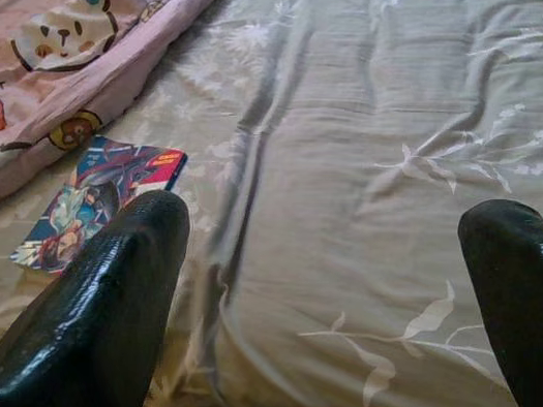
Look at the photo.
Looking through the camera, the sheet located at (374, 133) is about 0.53 m away.
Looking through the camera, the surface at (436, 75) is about 0.56 m away.
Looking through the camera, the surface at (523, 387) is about 0.08 m away.
